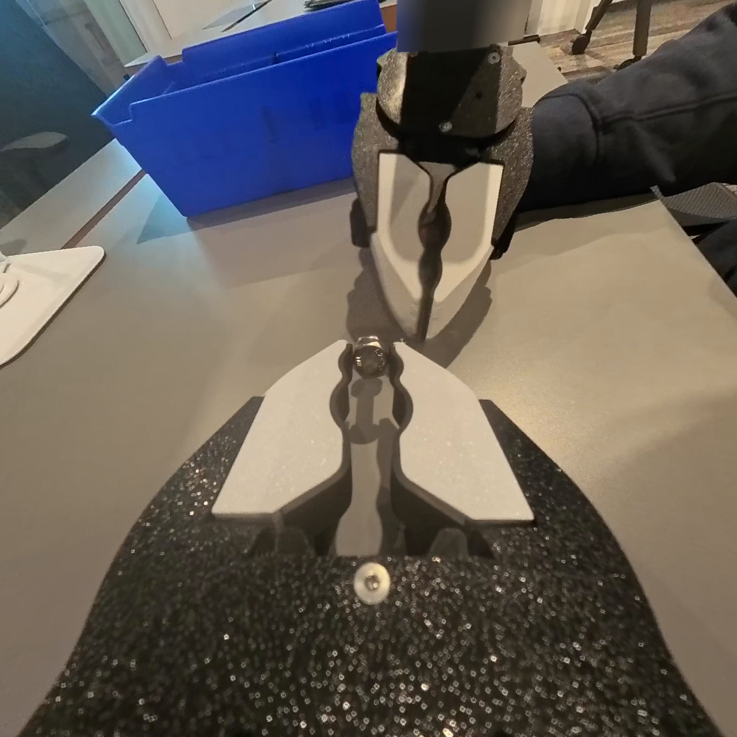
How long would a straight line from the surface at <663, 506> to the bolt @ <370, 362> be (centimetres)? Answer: I get 13.8 centimetres.
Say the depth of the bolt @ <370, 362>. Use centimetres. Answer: 13.9 centimetres or so.
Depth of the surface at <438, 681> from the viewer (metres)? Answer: About 0.040 metres.
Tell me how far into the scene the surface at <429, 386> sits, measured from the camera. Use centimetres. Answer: About 10.1 centimetres from the camera.
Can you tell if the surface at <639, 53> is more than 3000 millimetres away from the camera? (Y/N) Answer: N
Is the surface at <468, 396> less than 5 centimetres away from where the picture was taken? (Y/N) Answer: N
